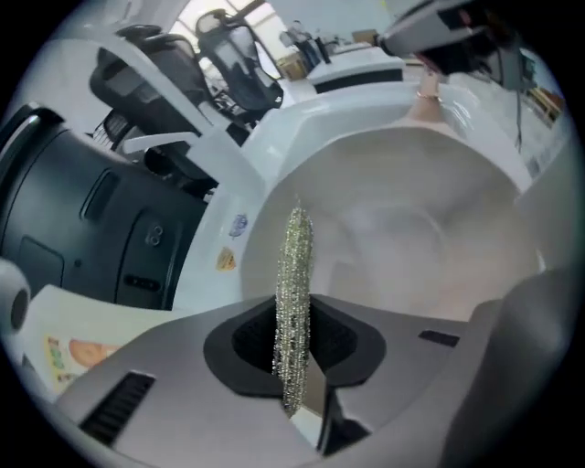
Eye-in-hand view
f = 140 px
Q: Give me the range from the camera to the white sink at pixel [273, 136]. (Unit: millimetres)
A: 262 millimetres
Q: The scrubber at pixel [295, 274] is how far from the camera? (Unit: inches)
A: 3.1 inches
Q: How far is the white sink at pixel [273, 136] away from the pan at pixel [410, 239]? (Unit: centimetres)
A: 31.4 centimetres
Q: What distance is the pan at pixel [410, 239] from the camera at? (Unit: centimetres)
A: 15.4 centimetres
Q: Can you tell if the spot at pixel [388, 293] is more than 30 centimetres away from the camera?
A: no
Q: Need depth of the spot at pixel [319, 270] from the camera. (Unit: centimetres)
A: 20.6 centimetres
